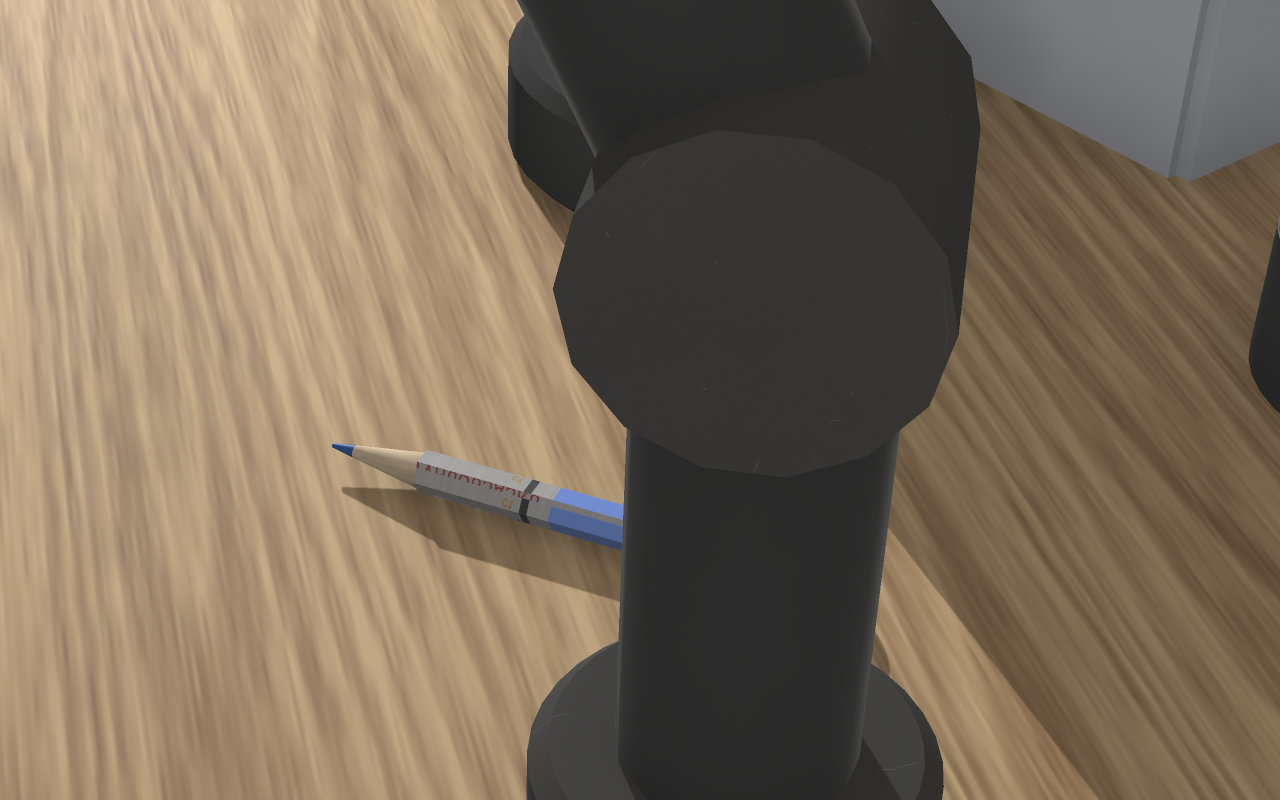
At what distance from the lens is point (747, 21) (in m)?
0.321

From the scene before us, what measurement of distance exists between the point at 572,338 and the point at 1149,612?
0.222 metres

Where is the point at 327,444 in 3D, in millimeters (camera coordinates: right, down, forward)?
(-77, 11, 556)

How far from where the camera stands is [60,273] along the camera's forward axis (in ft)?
2.021

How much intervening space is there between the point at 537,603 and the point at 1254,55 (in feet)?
0.982

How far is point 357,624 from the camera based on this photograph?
1.645 ft

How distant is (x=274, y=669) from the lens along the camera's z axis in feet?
1.603

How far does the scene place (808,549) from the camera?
37.1cm

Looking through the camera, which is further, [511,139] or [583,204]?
[511,139]

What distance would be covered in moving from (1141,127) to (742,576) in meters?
0.355

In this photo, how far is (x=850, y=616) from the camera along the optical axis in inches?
15.23

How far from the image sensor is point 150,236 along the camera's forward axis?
634 millimetres

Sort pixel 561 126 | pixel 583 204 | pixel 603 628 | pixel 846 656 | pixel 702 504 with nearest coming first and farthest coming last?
pixel 583 204 < pixel 702 504 < pixel 846 656 < pixel 603 628 < pixel 561 126

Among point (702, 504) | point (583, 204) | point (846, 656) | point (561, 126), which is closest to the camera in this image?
point (583, 204)

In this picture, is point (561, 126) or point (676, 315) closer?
point (676, 315)

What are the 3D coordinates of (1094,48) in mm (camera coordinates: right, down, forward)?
(138, -107, 687)

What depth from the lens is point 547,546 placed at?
52.6 centimetres

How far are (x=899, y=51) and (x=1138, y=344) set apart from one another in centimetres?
27.7

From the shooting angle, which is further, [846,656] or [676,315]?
[846,656]

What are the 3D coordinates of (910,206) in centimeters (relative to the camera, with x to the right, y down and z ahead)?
(3.8, -2.7, 31.8)

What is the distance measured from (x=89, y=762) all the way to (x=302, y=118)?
0.921 ft

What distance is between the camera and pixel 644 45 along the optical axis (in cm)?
32.2

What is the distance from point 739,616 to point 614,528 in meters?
0.144
